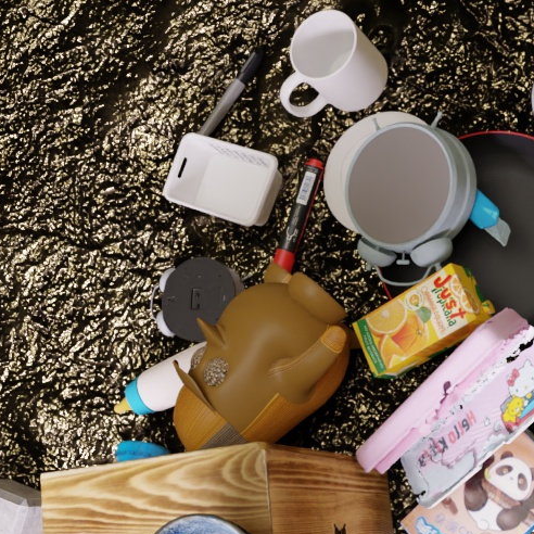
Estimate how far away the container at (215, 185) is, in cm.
111.4
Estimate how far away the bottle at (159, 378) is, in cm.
111.8
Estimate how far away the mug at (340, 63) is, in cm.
104.9
